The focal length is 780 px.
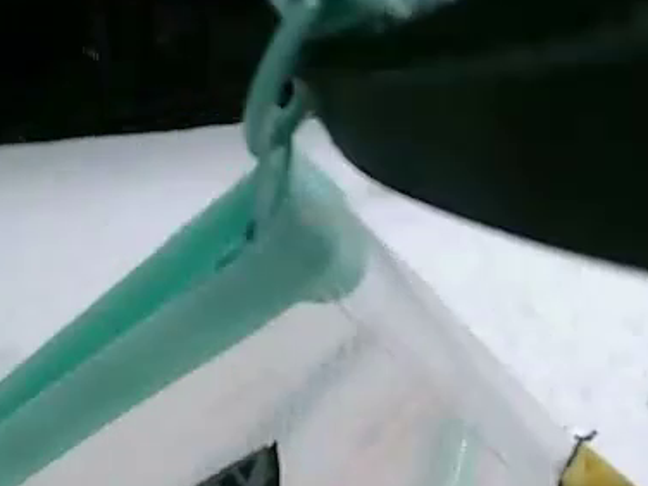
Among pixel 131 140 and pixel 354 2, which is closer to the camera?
pixel 354 2

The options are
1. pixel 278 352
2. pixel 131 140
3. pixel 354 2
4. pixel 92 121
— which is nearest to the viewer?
pixel 354 2

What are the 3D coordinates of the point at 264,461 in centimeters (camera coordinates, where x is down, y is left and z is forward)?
(3.3, 0.9, 11.7)

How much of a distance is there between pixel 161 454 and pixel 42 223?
16.5cm

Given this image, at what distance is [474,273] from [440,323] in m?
0.048

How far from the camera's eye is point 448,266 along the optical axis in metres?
0.438

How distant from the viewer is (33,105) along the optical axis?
2.084ft

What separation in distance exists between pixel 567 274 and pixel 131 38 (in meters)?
0.388

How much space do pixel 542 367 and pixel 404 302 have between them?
0.256 ft

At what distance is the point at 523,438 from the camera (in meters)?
0.353

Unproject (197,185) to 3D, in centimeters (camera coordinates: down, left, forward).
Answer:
(-3.4, 7.5, 46.8)

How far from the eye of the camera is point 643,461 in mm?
350

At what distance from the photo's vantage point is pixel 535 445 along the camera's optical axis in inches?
13.83

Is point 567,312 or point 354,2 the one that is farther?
point 567,312

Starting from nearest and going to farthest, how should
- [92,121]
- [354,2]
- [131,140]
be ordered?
[354,2] → [131,140] → [92,121]

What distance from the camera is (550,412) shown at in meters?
0.367

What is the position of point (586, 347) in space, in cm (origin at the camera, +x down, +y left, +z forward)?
(5.4, -13.7, 40.2)

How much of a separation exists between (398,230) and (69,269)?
0.185 metres

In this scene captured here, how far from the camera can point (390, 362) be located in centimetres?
37.8

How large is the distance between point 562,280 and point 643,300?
4.6 centimetres

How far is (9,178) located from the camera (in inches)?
17.84

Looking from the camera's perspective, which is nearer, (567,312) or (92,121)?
(567,312)

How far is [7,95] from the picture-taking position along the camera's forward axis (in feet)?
2.050
